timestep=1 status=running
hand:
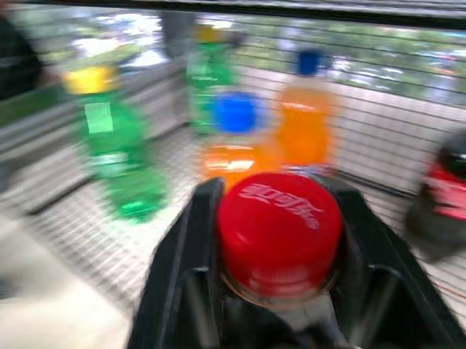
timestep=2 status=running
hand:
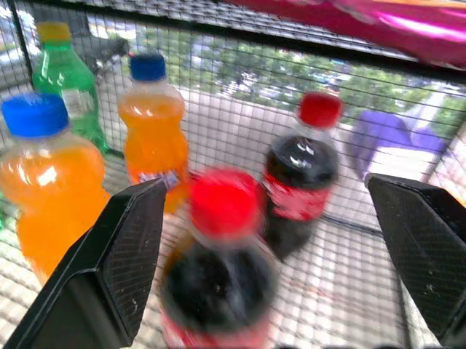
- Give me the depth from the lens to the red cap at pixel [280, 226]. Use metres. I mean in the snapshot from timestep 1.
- 0.064 m
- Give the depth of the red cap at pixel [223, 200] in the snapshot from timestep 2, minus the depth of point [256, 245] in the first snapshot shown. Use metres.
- 0.049 m
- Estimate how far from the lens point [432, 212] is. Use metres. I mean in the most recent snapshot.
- 0.070 m
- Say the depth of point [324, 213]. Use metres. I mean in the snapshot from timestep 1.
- 0.066 m
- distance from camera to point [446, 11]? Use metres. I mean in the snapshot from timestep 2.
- 0.071 m
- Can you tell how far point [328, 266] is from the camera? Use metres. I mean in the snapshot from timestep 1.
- 0.065 m
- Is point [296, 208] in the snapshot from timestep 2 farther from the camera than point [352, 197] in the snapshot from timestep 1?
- yes
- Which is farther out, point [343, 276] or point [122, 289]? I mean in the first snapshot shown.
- point [122, 289]
